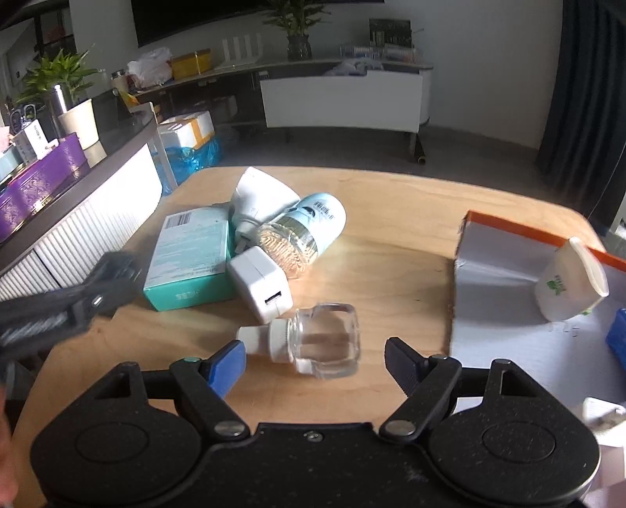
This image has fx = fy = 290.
Estimate the distance between the camera and the surface at (196, 168). Answer in a sentence. Looking through the camera, the surface at (196, 168) is about 40.0 inches away.
distance from the surface at (196, 168) to the surface at (499, 171)? Answer in a sentence. Going straight from the surface at (196, 168) to the surface at (499, 171) covers 49.4 inches.
what is distance of the surface at (427, 67) to the camera
Answer in a sentence. The surface at (427, 67) sits 31.4 inches from the camera.
Do you think the surface at (499, 171) or the surface at (335, 174) is closer to the camera? Answer in a sentence. Of the surface at (499, 171) and the surface at (335, 174), the one in front from the camera's view is the surface at (335, 174).
Out of the surface at (199, 389) and the surface at (448, 91), which is closer in? Answer in a sentence. Of the surface at (199, 389) and the surface at (448, 91), the camera is closer to the surface at (199, 389).
How far is the surface at (199, 389) to the surface at (335, 174)? Answer in a sentence. The 3D distance between the surface at (199, 389) and the surface at (335, 174) comes to 11.6 inches.
